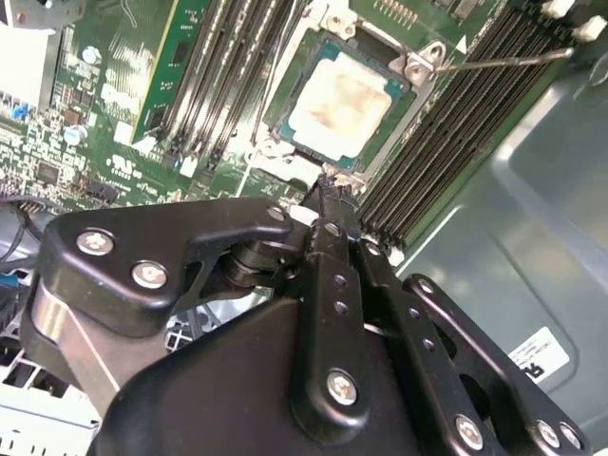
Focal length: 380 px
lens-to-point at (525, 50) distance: 182 mm.
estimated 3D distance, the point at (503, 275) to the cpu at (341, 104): 114 mm.
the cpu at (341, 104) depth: 190 mm.
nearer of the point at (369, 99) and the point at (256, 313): The point at (256, 313).
